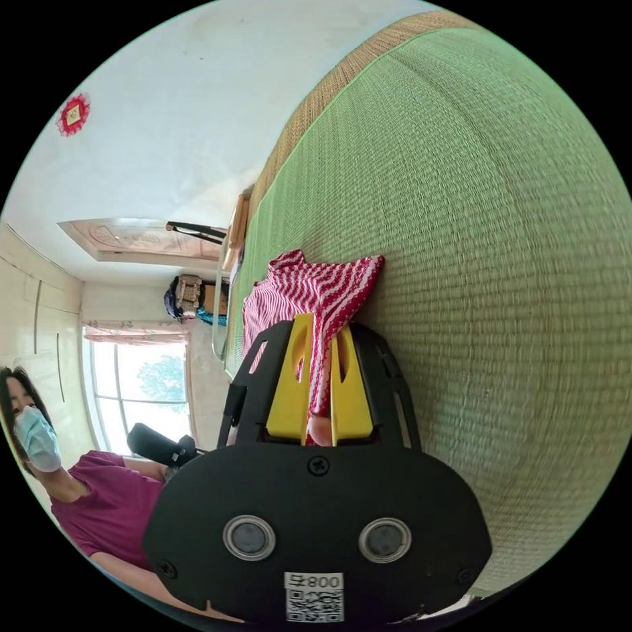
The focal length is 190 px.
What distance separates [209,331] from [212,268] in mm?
1400

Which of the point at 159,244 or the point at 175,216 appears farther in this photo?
the point at 159,244

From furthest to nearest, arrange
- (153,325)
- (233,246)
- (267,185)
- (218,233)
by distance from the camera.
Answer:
(153,325)
(218,233)
(233,246)
(267,185)

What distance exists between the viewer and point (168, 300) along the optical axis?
2352 mm

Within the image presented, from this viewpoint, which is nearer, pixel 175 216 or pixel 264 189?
pixel 264 189

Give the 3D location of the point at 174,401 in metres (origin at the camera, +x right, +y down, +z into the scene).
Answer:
(-3.003, 1.759, 3.090)

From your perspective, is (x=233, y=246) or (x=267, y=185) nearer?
(x=267, y=185)

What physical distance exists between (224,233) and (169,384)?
3.452 metres

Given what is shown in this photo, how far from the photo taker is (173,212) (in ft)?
3.719

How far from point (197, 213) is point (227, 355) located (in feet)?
3.676

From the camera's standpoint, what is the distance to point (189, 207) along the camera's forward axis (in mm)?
1117

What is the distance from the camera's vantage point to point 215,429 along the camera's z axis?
3280 mm

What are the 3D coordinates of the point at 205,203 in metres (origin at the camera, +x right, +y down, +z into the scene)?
(-0.800, -0.814, 1.103)

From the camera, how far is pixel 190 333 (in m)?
3.171

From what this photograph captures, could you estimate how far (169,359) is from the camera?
10.113 feet

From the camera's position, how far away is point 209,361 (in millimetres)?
3349

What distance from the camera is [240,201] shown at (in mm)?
1030

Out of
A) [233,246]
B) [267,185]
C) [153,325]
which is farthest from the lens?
[153,325]

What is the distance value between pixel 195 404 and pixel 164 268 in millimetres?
2676

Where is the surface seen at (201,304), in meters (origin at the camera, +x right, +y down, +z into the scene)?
(-1.798, -0.193, 2.655)

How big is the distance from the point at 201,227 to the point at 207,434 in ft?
13.164

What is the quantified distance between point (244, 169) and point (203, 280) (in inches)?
94.81

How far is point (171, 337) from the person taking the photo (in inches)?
118.14
